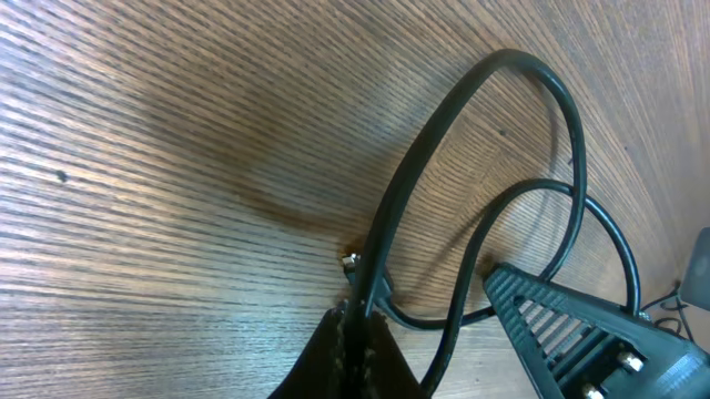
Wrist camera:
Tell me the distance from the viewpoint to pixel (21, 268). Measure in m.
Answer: It's roughly 0.084 m from the lens.
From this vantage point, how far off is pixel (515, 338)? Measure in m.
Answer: About 0.172 m.
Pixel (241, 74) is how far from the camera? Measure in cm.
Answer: The camera is 9.1 cm from pixel (241, 74).
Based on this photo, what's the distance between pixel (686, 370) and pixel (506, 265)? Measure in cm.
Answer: Approximately 8.0 cm.
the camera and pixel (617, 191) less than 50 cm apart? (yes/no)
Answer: yes
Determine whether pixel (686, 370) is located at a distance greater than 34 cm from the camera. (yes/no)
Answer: no
